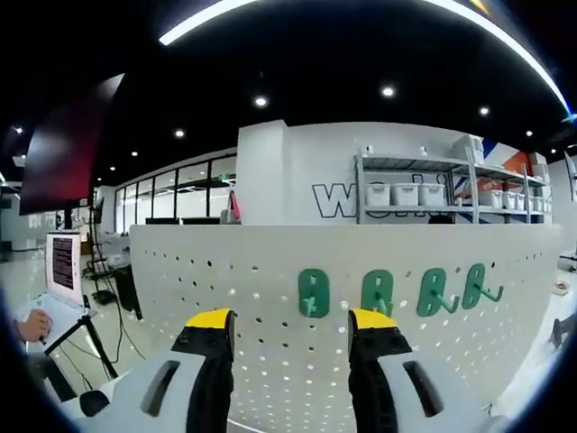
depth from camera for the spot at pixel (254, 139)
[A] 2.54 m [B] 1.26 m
[A]
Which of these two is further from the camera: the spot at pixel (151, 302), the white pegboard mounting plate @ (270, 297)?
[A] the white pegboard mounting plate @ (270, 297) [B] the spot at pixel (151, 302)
[B]
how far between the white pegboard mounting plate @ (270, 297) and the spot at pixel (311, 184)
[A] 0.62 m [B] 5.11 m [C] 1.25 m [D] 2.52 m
[D]
